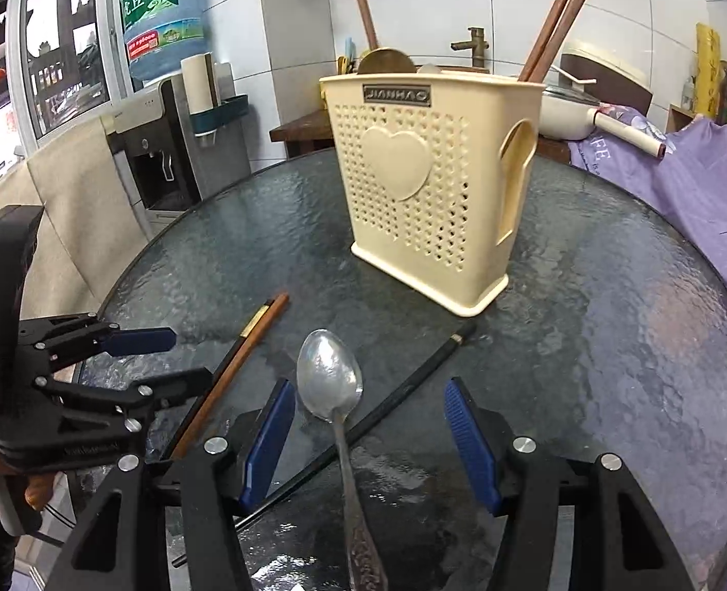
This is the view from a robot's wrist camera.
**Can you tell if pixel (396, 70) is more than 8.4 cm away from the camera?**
yes

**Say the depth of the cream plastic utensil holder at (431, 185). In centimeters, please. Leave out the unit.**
17.7

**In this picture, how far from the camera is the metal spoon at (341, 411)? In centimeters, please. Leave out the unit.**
16.8

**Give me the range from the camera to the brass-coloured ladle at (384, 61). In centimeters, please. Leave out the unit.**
19.2

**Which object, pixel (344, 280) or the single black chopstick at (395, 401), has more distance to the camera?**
pixel (344, 280)

